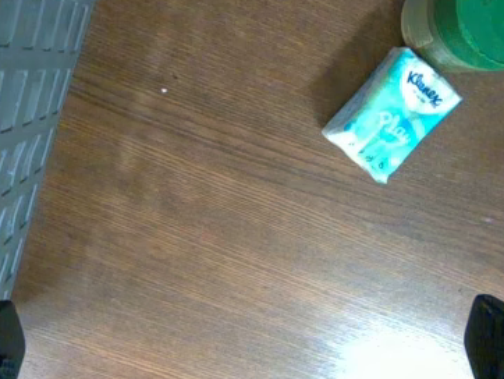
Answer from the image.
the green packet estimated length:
7.3 centimetres
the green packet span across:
4.8 centimetres
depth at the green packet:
27.7 centimetres
